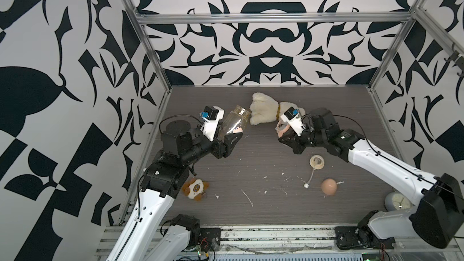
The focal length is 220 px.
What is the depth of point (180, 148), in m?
0.51
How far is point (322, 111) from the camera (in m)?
0.63
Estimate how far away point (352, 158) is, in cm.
56.0
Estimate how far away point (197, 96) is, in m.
1.25
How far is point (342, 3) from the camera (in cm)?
91.5
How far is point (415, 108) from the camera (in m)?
0.94
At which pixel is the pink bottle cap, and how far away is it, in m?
(329, 186), 0.841 m
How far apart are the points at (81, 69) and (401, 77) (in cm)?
129.2
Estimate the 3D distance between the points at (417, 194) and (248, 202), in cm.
57.5
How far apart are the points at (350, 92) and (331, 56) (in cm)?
25.4
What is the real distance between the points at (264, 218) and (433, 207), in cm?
55.3
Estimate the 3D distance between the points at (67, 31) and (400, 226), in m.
1.05
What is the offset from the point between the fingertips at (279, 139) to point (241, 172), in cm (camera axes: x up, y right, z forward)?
-15.8, -14.9, 12.4
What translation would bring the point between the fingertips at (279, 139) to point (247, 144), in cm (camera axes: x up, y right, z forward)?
-5.2, -13.2, 21.6
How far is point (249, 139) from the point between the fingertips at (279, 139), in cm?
26.2
